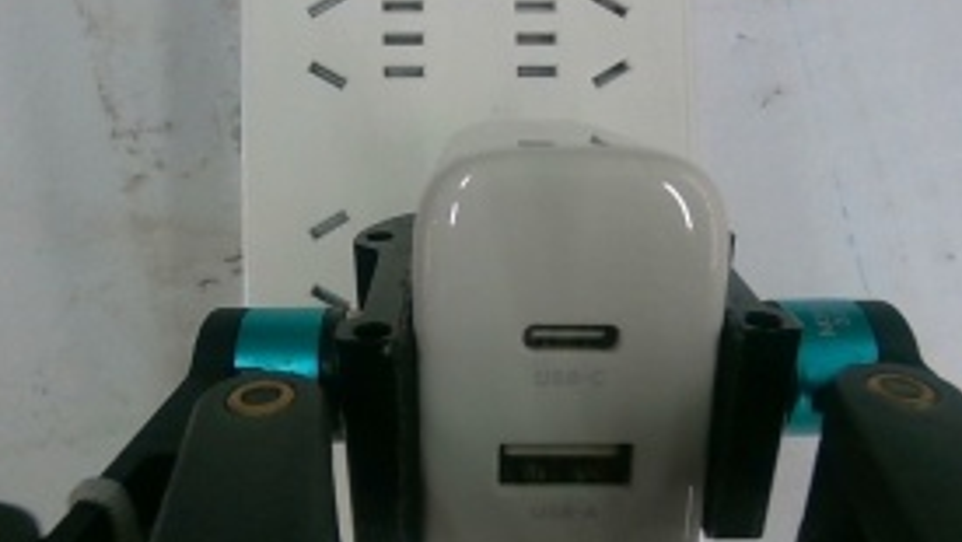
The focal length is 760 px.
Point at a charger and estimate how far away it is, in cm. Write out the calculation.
Position in the image: (561, 379)
Edges: (421, 382), (711, 382)
Apparent span = 711 − 421 = 290 px
Physical span ≈ 3.5 cm
Depth = focal length × physical span ÷ apparent span = 760 × 3.5 ÷ 290 = 9.2 cm
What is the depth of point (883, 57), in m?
0.178
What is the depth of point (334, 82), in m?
0.143
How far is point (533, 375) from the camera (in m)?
0.092
